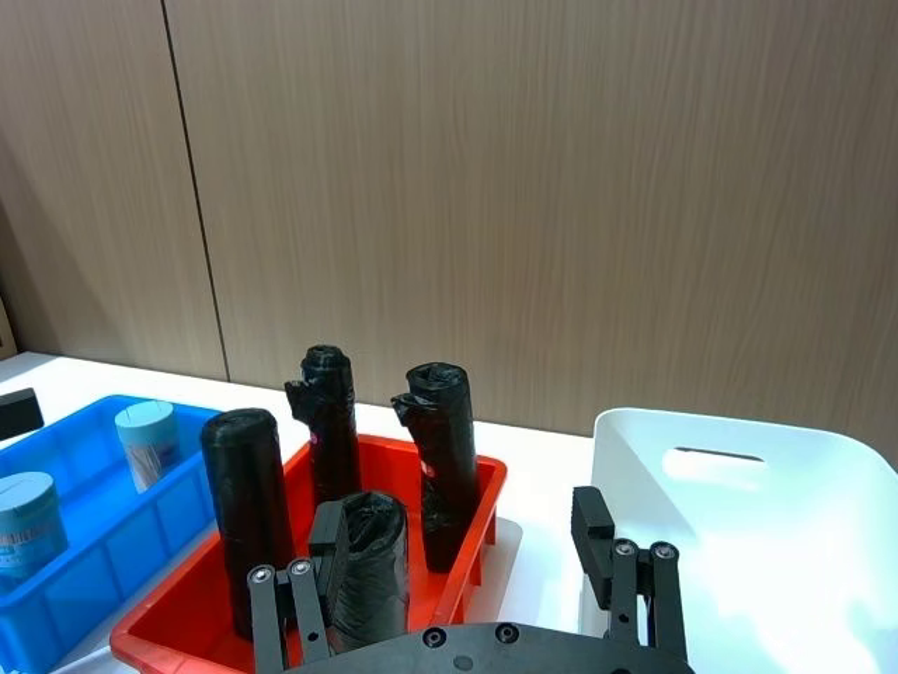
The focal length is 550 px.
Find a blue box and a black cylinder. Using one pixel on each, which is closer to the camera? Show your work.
Blue box: at (122, 532), depth ~ 39.2 cm
Black cylinder: at (242, 448), depth ~ 32.6 cm
Comparison: 32.6 < 39.2
Answer: black cylinder
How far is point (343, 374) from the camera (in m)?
0.435
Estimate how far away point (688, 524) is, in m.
0.458
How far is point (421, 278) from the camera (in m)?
0.619
